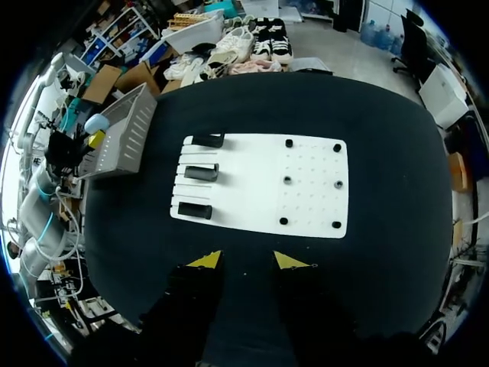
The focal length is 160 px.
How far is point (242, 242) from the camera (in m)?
0.24
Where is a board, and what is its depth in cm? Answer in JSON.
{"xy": [306, 199], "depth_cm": 22.6}
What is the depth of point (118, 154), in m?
0.25
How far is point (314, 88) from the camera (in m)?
0.26
